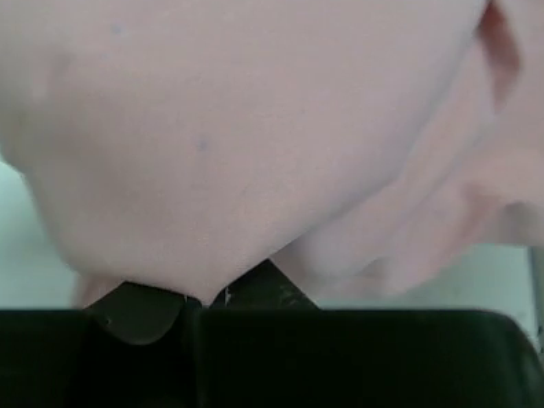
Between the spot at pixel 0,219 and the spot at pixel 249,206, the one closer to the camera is the spot at pixel 249,206.
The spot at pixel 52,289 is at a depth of 0.492 m.
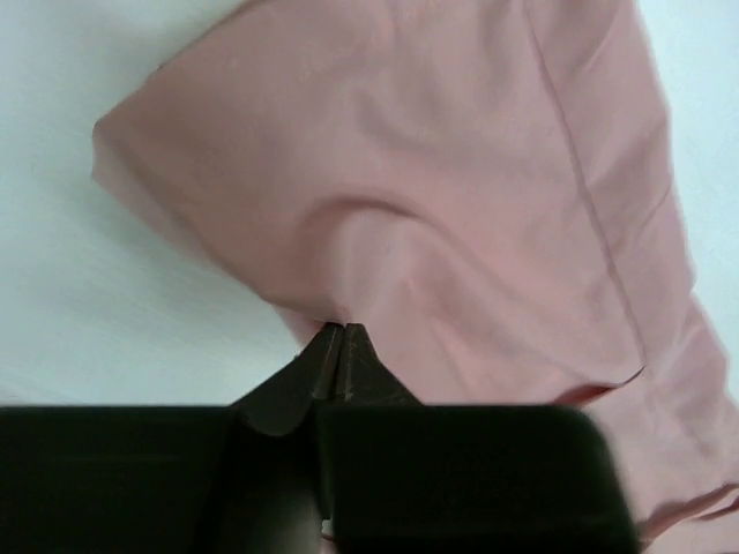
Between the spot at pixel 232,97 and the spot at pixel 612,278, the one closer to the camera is the spot at pixel 232,97.
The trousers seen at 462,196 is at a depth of 0.172 m.
